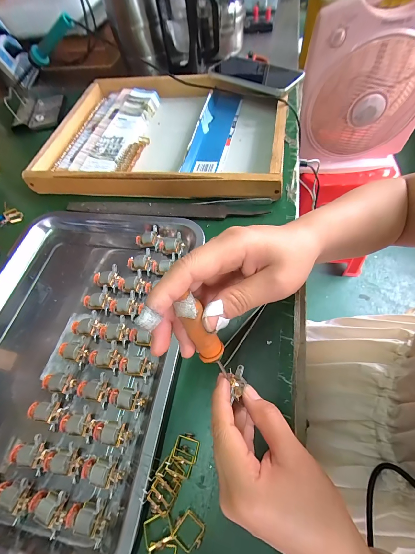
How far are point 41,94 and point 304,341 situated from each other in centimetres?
84.4

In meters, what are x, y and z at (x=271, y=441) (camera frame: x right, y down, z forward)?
(0.045, 0.115, 0.183)

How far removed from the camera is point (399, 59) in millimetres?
572

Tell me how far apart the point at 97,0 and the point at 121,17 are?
76mm

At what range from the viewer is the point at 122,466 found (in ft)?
0.752

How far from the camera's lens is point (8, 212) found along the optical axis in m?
0.412

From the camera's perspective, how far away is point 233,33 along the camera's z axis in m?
0.642

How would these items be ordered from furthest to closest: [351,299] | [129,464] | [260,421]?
[351,299]
[129,464]
[260,421]

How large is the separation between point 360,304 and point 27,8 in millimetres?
1371

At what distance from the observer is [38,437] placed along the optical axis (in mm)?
229

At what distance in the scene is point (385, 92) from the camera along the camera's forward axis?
0.629 m

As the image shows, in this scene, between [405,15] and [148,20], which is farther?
[148,20]

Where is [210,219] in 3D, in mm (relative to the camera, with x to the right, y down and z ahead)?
(5, -80, 360)

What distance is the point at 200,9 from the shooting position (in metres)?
0.583

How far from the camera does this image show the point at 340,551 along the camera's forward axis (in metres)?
0.152

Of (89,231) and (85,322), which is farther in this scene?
(89,231)

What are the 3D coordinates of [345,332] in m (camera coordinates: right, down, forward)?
(0.228, 0.091, 0.428)

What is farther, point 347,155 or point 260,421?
point 347,155

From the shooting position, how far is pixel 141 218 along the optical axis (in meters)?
0.357

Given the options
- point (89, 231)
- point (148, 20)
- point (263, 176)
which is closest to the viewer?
point (263, 176)

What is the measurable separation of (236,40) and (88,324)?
2.570ft

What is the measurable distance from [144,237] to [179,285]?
0.697ft

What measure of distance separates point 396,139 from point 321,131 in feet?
0.694
